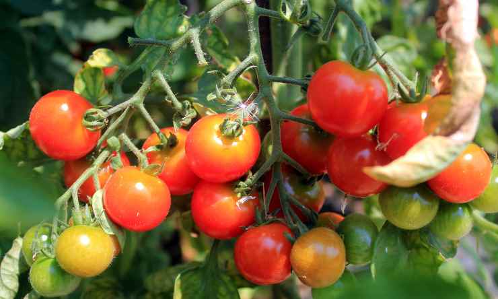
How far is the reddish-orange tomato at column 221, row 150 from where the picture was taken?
352 mm

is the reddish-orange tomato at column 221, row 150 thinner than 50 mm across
yep

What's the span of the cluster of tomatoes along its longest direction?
204 mm

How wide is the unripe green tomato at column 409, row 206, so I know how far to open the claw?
24 mm

